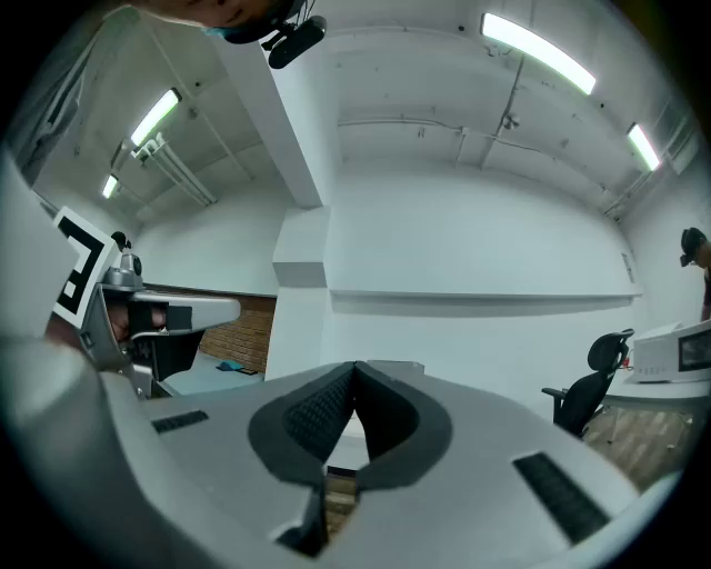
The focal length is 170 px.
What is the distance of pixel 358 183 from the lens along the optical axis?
1.556 metres

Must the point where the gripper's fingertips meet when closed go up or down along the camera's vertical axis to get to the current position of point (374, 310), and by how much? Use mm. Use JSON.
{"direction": "down", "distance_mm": 156}

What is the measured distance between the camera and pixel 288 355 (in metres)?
1.062

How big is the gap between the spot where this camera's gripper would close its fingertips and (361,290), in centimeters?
107.6

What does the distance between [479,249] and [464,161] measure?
124.4cm

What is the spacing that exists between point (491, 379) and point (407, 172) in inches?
81.24

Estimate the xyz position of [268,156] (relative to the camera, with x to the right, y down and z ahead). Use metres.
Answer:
(-1.069, -1.570, 1.637)

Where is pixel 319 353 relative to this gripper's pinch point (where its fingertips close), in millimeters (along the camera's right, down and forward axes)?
(-227, 409, 934)

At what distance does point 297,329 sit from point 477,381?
4.574ft

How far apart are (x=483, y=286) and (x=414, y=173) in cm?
131.0

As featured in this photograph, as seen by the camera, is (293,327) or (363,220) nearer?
(293,327)

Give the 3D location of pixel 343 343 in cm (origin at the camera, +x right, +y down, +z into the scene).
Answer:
(-8.6, 45.7, 122.5)

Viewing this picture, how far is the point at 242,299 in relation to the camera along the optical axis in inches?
57.52

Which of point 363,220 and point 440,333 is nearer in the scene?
point 440,333

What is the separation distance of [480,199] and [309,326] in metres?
1.940

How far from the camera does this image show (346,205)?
1.472 meters

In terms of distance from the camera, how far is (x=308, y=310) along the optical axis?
1.154 m

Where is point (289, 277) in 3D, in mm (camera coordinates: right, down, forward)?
(-486, -47, 1192)

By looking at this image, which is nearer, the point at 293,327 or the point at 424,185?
the point at 293,327

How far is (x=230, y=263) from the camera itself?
1456 mm

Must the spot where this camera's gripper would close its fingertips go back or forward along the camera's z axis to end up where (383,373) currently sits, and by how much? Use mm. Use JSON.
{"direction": "back", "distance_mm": 19}

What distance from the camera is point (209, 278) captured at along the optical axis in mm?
1440

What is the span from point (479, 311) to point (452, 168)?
5.187ft

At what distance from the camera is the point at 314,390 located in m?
0.071

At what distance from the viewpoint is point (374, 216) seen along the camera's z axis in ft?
4.559
